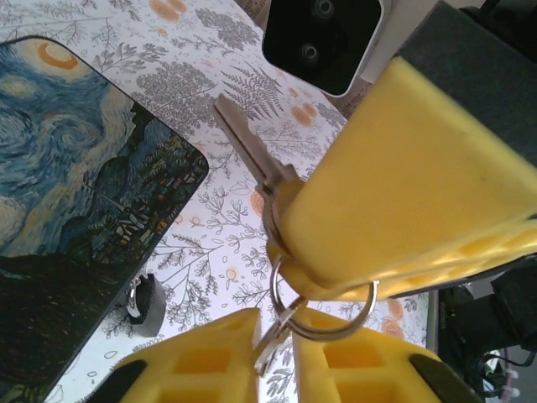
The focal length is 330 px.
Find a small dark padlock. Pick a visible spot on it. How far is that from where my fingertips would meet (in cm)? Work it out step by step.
Where the fingertips would meet: pixel (277, 321), depth ≈ 9.4 cm
Small dark padlock: pixel (146, 298), depth ≈ 19.0 cm
Forward = object depth − fingertip depth = 19.0 − 9.4 = 9.6 cm
Right of the fingertips ≈ -7.5 cm
Down from the fingertips ≈ 2.2 cm
Total distance = √(forward² + right² + down²) = √(9.6² + (-7.5)² + 2.2²) = 12.4 cm
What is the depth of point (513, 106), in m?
0.053
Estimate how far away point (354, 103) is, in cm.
65.4
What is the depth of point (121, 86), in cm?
31.4
